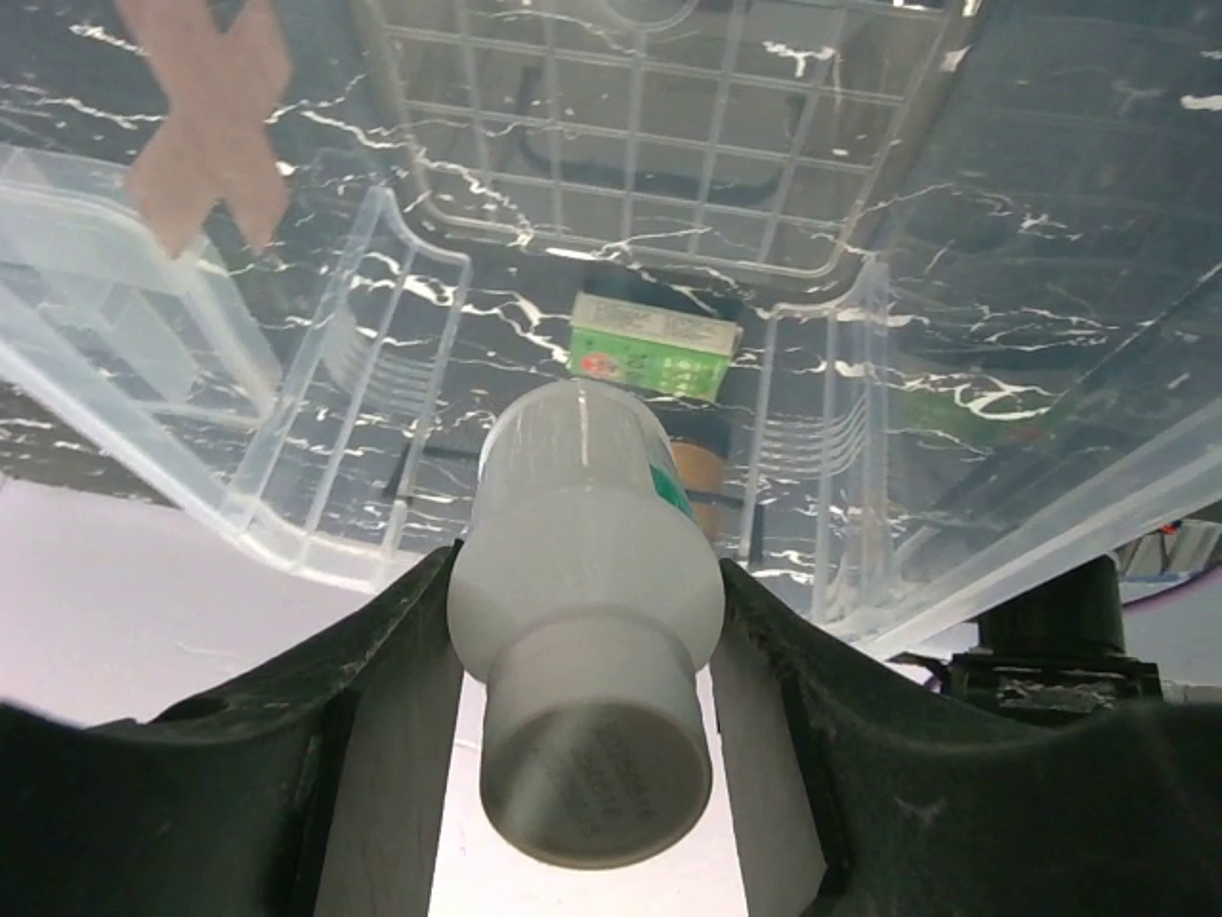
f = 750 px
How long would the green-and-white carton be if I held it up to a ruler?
57 mm

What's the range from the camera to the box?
463 mm

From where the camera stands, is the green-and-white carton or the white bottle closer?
The white bottle

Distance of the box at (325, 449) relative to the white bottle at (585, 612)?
395 mm

